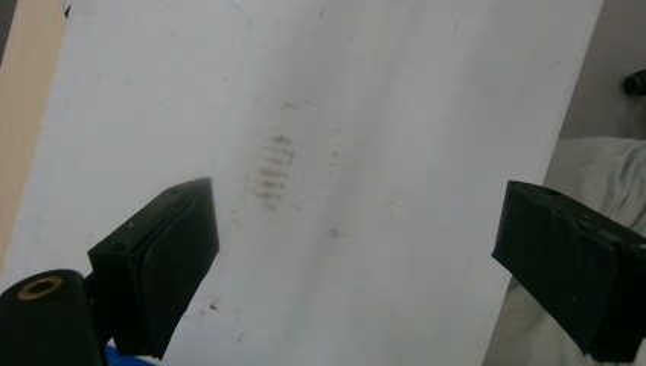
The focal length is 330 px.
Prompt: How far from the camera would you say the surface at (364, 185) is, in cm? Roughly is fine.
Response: 31 centimetres

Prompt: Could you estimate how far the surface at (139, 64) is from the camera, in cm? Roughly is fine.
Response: 34 centimetres

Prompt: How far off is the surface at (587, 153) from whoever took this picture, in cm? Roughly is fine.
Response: 40 centimetres

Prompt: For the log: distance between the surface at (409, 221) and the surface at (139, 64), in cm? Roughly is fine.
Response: 31 centimetres

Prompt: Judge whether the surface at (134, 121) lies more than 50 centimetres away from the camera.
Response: no

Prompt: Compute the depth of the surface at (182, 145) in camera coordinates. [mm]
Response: 334 millimetres

